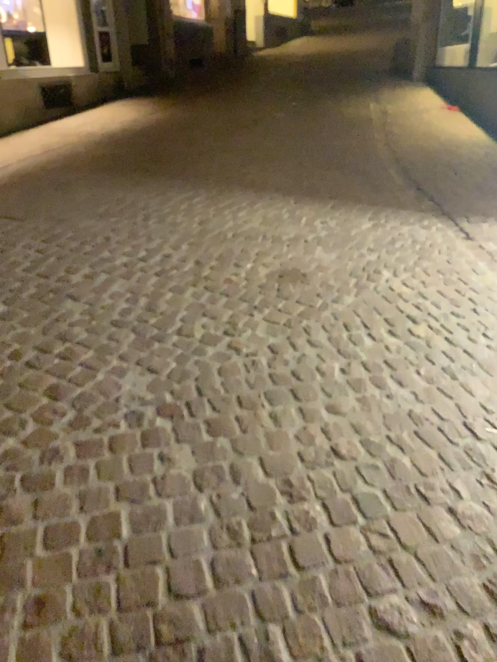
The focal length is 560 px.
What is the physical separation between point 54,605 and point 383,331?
169cm

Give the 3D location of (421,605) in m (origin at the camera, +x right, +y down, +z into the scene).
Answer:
(0.42, 0.68, 1.35)

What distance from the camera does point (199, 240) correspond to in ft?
10.9

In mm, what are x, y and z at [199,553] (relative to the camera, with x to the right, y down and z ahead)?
(-124, 594, 1438)

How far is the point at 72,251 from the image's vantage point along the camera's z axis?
10.2 ft

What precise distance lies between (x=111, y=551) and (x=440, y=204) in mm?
3559

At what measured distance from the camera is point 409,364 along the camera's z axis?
2.24 metres

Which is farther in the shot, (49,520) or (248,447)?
(248,447)

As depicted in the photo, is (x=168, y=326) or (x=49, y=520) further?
(x=168, y=326)

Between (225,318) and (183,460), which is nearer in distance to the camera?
(183,460)

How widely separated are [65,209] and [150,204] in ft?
1.87

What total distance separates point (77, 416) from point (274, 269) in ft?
4.85

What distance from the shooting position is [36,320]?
2410 mm

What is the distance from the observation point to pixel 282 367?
2.18 meters

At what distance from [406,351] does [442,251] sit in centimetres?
128

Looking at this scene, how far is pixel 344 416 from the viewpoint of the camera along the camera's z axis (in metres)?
1.94

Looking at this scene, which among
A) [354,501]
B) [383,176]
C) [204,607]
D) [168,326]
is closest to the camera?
[204,607]

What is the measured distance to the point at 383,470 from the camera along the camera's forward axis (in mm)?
1729

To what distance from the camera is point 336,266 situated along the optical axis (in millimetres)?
3082

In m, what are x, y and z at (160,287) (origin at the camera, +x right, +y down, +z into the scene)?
(-0.43, -0.18, 2.75)

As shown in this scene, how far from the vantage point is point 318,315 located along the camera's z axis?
2562 mm

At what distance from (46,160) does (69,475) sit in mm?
4062

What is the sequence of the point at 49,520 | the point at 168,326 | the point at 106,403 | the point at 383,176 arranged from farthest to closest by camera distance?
the point at 383,176
the point at 168,326
the point at 106,403
the point at 49,520
